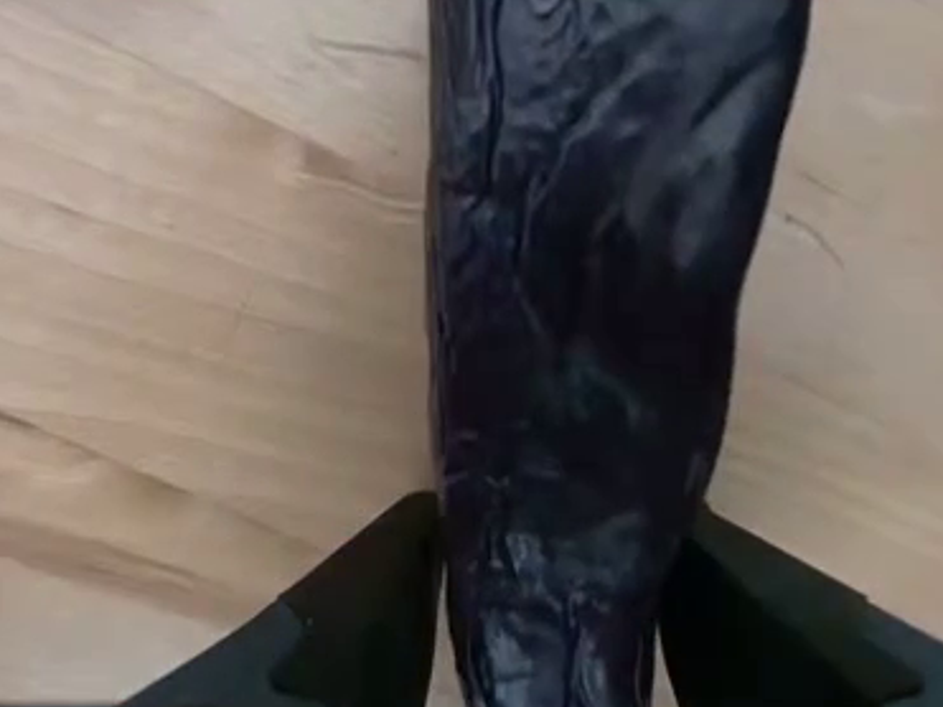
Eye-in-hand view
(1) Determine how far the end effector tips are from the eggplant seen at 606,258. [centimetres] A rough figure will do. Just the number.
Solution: 5
